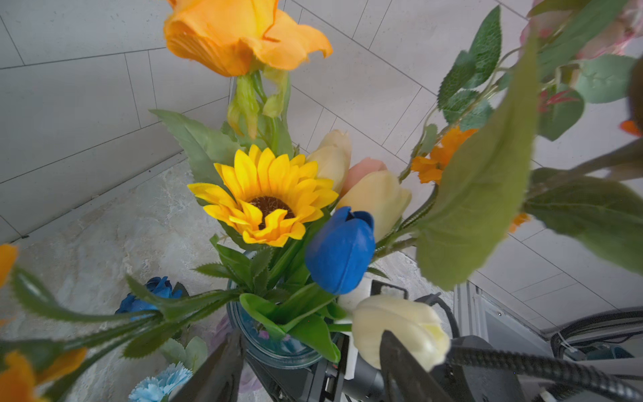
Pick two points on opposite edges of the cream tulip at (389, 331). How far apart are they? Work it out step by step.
True size ~ 4.3 cm
Edge pixels: (351, 330), (446, 334)
Apparent size = sqrt((446 - 351)**2 + (334 - 330)**2) = 95 px
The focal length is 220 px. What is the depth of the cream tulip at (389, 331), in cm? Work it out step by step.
Depth = focal length * true size / apparent size = 220 * 4.3 / 95 = 10.0 cm
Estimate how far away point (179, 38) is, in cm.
9.2
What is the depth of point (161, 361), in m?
0.288
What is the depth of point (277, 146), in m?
0.140
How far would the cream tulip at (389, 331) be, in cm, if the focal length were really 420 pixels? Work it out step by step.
Depth = focal length * true size / apparent size = 420 * 4.3 / 95 = 19.0 cm
